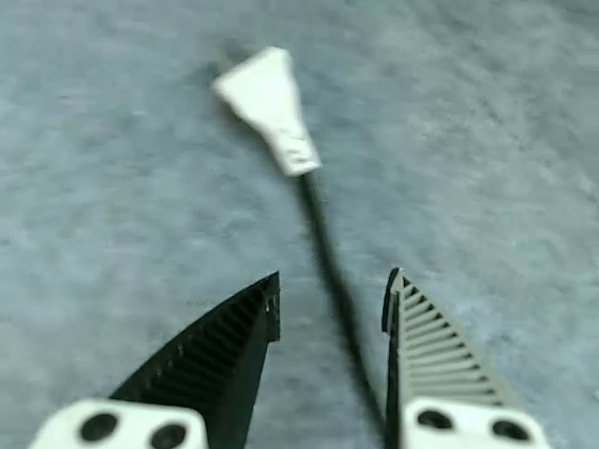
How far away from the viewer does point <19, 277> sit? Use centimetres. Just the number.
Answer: 16.1
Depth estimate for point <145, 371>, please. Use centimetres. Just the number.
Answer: 8.7
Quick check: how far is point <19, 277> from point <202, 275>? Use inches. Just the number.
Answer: 2.8
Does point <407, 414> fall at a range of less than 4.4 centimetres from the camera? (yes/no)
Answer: no
